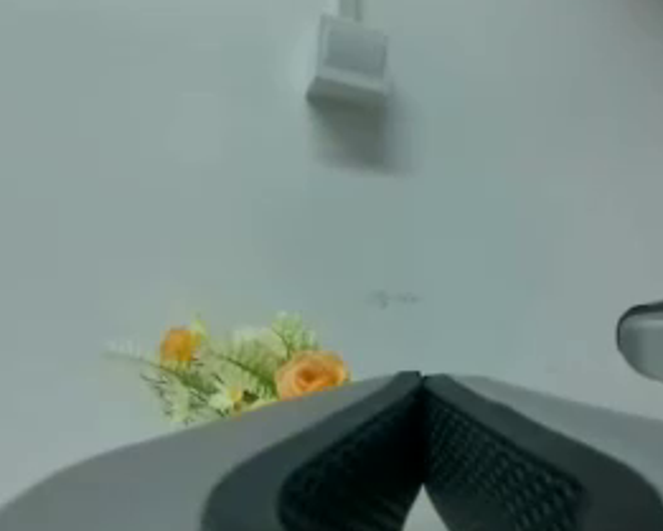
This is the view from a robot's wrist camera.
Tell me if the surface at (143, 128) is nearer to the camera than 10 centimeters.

No.

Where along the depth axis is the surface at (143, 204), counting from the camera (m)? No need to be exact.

Roughly 0.35 meters from the viewpoint.

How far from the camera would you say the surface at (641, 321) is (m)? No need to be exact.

0.12 meters.

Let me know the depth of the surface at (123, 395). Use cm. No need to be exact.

Depth: 33 centimeters.

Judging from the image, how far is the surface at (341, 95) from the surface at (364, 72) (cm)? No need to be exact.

Around 3 centimeters, point to point.

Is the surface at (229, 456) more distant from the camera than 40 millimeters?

Yes.

